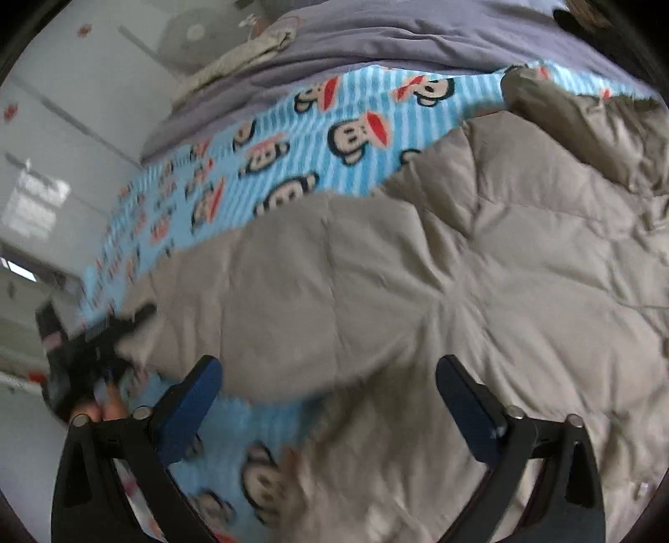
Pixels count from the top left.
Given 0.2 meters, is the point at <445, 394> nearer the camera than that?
yes
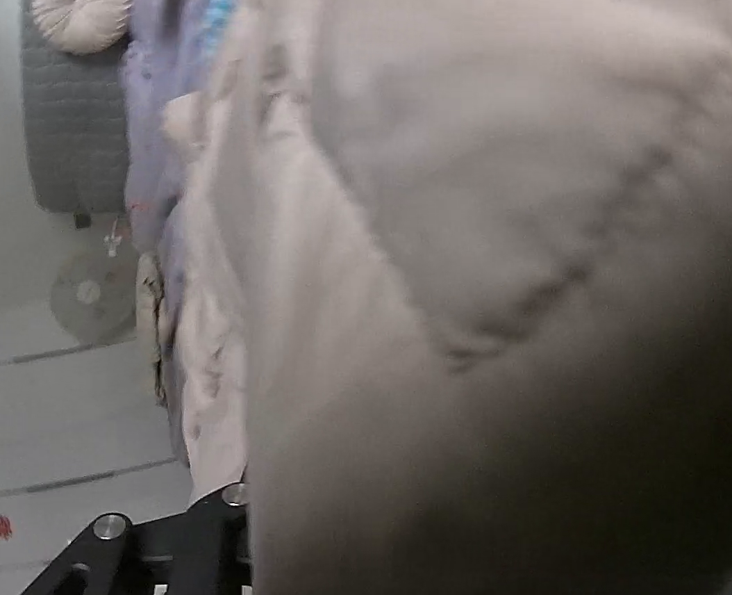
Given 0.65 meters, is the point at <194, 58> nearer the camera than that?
yes
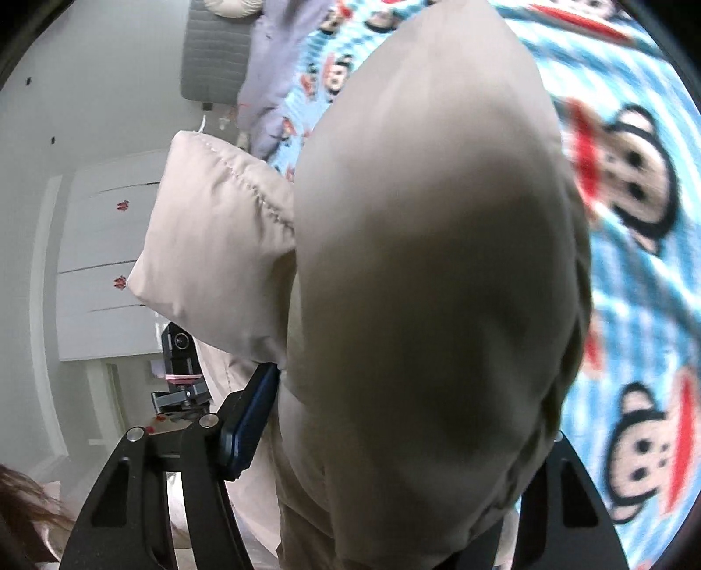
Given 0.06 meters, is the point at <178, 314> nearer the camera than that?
no
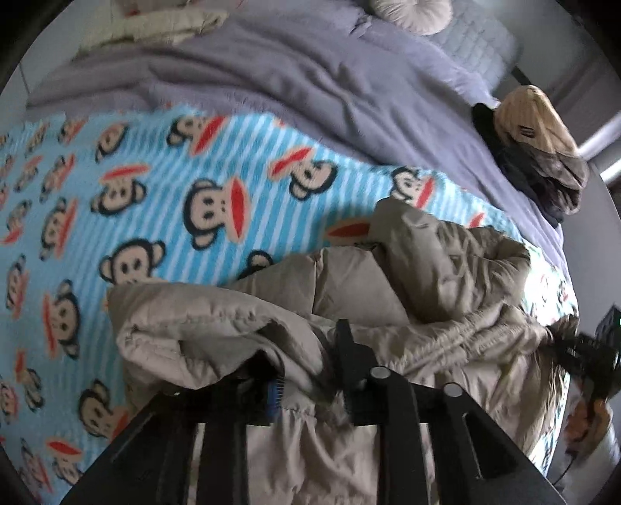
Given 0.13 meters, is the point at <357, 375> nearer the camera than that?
yes
